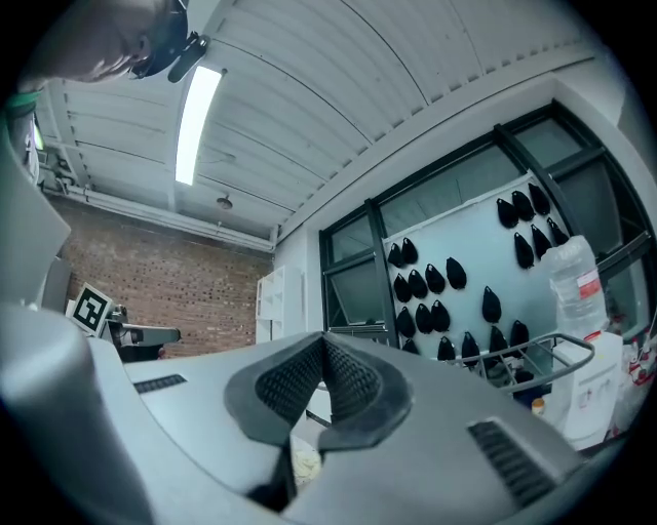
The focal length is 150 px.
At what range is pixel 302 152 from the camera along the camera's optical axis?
1.524 m

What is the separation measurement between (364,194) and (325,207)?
0.560 meters

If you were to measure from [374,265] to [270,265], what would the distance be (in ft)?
6.685

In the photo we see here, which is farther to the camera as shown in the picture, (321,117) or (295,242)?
(295,242)

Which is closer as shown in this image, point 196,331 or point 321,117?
point 321,117

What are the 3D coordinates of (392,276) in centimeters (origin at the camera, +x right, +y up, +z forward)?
(67.9, -19.8, 150.5)

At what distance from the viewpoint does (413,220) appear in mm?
1547

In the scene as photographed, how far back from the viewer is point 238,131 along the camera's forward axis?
1.183m

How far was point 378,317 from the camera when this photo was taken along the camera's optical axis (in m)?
1.739

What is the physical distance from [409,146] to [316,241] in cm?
173.2

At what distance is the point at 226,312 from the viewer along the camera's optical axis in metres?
2.141

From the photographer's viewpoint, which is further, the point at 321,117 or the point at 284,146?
the point at 284,146

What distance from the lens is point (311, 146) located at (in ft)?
4.793

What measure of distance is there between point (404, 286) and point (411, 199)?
100.2cm

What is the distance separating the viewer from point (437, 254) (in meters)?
1.222

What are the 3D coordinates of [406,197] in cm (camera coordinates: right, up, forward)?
(94.6, 70.8, 165.4)

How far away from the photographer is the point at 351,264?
1.855 metres
